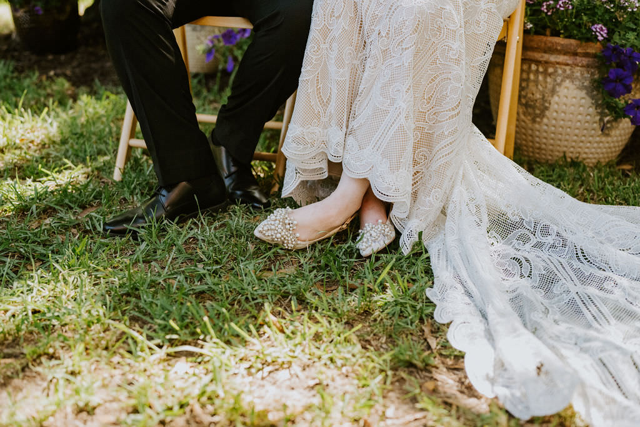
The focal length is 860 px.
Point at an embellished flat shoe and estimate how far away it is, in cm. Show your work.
Pixel: (287, 231)
Opposite edges: (254, 231), (345, 228)
Size in the image = sqrt((345 - 254)^2 + (231 - 228)^2) = 91 px
True size ≈ 19.4 cm
Depth = focal length * true size / size in the image = 860 * 19.4 / 91 = 183.3 cm
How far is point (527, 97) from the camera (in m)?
2.242
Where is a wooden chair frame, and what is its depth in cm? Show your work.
Pixel: (204, 118)
Opposite edges: (122, 126), (294, 92)
Size in the image = sqrt((294 - 122)^2 + (126 - 92)^2) = 175 px
True size ≈ 43.6 cm
Depth = focal length * true size / size in the image = 860 * 43.6 / 175 = 214.3 cm
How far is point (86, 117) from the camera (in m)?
2.565
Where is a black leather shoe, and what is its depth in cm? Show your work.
Pixel: (170, 205)
Opposite edges: (102, 229), (224, 187)
Size in the image = sqrt((224 - 102)^2 + (229 - 187)^2) = 129 px
True size ≈ 28.4 cm
Depth = focal length * true size / size in the image = 860 * 28.4 / 129 = 189.3 cm
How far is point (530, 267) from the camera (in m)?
1.723
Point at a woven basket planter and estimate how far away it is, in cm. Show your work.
Pixel: (559, 102)
Opposite edges: (500, 44), (602, 161)
Size in the image = sqrt((602 - 500)^2 + (161 - 44)^2) = 155 px
True size ≈ 40.2 cm
Depth = focal length * true size / size in the image = 860 * 40.2 / 155 = 223.0 cm
